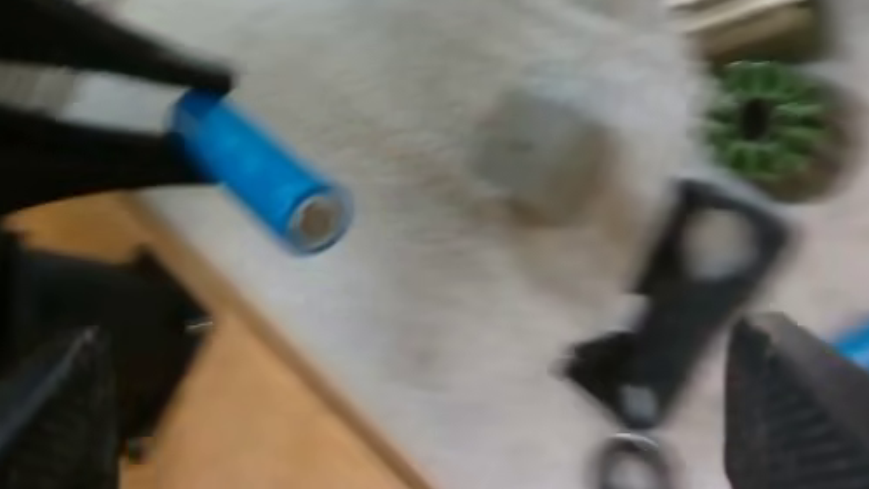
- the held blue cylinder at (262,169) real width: 1.5 cm
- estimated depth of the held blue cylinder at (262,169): 23.9 cm
